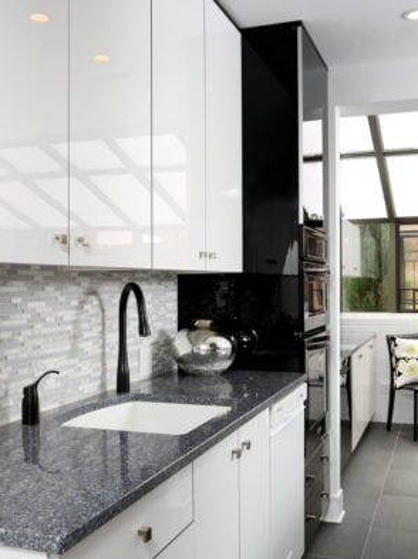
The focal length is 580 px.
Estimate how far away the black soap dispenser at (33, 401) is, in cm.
177.4
